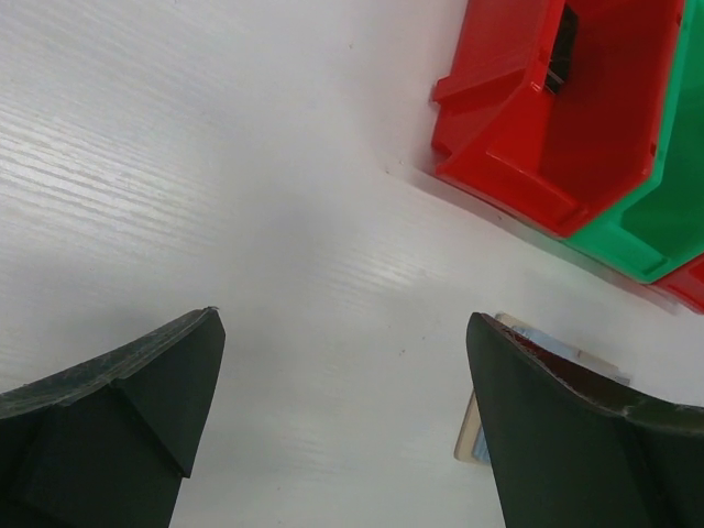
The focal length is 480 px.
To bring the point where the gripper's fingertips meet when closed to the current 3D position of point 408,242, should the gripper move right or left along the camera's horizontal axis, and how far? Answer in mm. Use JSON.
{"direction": "right", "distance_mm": 37}

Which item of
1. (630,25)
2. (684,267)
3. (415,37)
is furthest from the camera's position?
(684,267)

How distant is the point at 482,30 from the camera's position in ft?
0.92

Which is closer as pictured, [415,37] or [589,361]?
[415,37]

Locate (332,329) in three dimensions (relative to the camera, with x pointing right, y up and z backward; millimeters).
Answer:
(-11, -36, -262)

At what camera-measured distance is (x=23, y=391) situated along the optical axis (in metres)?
0.08

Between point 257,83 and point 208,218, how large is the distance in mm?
71

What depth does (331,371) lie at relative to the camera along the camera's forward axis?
0.862ft

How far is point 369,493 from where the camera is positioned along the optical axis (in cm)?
28.0

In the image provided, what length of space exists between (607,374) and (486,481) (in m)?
0.16

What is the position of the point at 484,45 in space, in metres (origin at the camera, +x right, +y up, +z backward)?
(0.076, 0.125, -0.272)

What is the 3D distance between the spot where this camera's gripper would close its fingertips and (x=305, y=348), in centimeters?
11.0

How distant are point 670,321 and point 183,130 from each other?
0.49 meters

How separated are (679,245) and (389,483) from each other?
0.28 m

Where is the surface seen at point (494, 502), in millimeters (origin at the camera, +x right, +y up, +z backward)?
(103, -173, -340)

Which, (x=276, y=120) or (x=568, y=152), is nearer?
(x=276, y=120)

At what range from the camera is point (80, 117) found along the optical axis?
194 mm

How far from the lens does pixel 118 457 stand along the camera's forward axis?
0.284 ft

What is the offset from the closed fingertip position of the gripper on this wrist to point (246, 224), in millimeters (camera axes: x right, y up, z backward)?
(-48, 37, -84)

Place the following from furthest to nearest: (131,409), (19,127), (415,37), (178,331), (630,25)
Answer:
(630,25) → (415,37) → (19,127) → (178,331) → (131,409)

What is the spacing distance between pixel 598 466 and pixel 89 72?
0.22m

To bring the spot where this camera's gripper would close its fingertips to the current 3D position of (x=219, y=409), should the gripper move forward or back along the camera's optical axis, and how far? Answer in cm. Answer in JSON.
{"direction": "forward", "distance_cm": 8.1}

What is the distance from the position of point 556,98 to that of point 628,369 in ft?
0.84

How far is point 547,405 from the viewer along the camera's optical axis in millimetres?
84

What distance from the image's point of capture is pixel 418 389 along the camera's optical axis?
29.7 centimetres

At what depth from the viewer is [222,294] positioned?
0.23 meters

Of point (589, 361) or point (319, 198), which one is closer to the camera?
point (319, 198)
